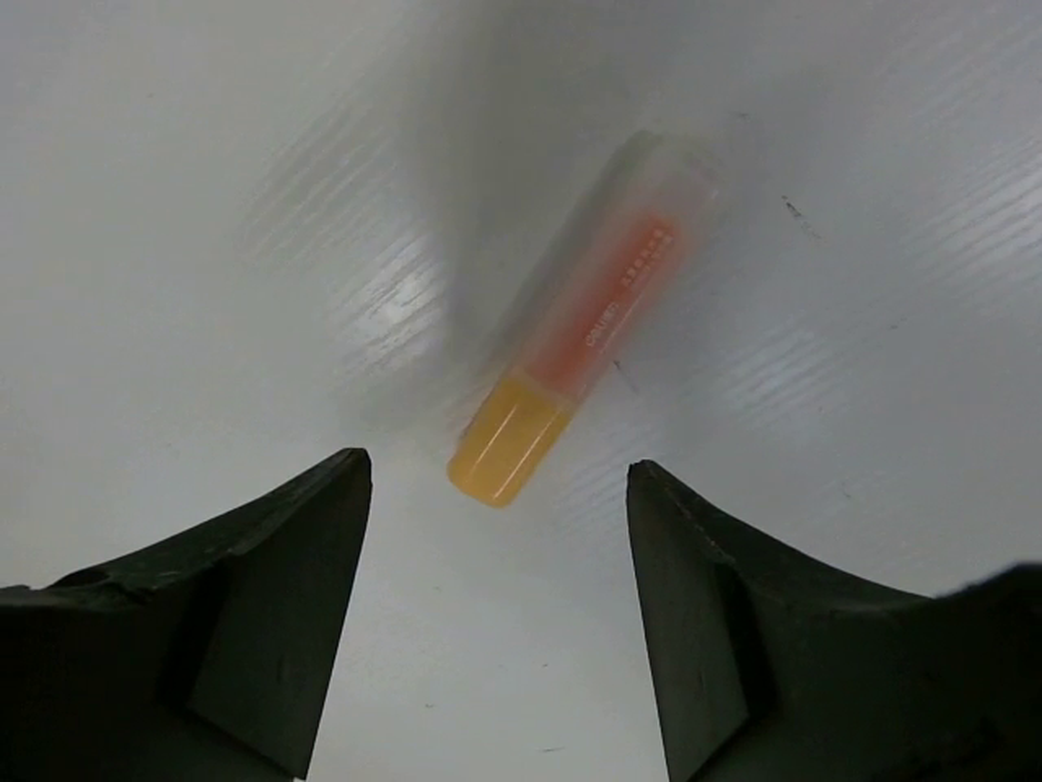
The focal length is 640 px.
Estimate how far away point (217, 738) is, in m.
0.08
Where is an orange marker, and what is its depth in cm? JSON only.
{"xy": [660, 220], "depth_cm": 17.7}
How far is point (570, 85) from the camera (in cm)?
16.4
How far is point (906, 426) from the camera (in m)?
0.20
